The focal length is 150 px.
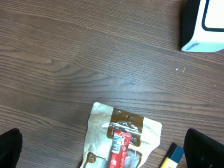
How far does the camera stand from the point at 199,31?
0.948ft

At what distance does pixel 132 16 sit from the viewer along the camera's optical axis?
0.343 m

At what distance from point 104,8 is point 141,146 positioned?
30.4cm

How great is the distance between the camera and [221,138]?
0.351 m

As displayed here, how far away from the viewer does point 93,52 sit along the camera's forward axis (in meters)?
0.330

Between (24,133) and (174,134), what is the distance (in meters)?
0.324

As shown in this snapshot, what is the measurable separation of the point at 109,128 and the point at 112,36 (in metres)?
0.197

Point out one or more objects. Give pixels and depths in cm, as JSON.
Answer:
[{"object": "brown bag", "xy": [101, 130], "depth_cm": 30.4}, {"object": "scanner", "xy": [212, 23], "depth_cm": 28.7}]

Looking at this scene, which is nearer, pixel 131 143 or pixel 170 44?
pixel 131 143

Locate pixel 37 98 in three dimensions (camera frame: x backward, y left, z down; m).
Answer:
(-0.313, 0.161, 0.032)

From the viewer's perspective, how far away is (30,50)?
31.6 cm

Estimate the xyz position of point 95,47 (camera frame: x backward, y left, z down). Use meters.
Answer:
(-0.331, 0.037, -0.080)

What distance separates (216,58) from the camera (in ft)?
1.174

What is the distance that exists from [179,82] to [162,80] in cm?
3.9

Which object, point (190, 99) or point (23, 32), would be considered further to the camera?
point (190, 99)

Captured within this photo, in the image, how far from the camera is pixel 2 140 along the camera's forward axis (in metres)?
0.071

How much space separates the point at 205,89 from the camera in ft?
1.155

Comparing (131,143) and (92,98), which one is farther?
(92,98)
